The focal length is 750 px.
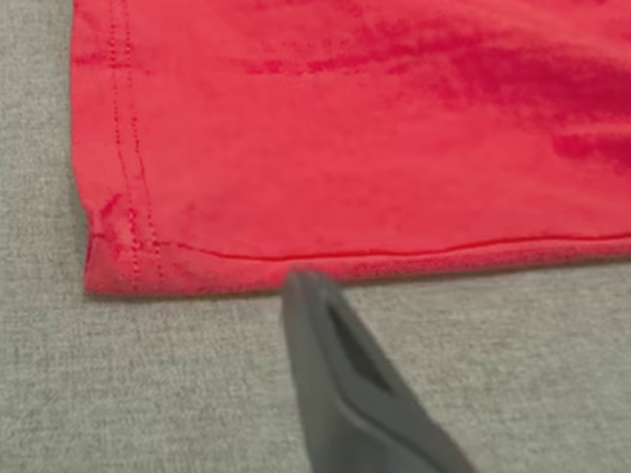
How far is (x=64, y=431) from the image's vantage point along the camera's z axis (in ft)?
0.460

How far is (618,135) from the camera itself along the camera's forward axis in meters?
0.229

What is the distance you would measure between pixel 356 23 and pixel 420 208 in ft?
0.231

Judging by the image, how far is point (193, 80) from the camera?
218mm

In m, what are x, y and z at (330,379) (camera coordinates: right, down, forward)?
(0.001, 0.016, 0.086)

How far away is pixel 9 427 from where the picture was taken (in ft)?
0.450

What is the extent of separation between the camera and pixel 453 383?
0.171 metres

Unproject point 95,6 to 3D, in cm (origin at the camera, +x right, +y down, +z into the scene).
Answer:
(-6.6, -7.1, 22.2)

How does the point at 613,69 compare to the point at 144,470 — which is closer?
the point at 144,470

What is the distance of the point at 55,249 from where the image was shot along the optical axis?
168 millimetres

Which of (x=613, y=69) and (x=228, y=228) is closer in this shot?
(x=228, y=228)

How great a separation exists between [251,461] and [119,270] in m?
0.048

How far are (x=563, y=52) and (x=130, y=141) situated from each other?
12.5 cm

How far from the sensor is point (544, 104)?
0.235m

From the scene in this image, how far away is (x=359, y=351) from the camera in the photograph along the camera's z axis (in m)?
0.092

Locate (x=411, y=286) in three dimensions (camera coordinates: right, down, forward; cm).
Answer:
(2.1, 1.2, 18.7)

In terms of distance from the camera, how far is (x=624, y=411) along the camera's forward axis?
0.179 metres

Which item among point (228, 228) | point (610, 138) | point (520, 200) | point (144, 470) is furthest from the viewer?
point (610, 138)

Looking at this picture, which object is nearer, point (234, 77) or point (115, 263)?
point (115, 263)

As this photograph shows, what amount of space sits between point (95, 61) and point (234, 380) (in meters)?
0.108

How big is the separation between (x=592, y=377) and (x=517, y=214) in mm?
43

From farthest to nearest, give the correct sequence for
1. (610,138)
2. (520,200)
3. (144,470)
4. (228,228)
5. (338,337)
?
1. (610,138)
2. (520,200)
3. (228,228)
4. (144,470)
5. (338,337)

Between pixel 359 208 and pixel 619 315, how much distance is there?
6.4 cm
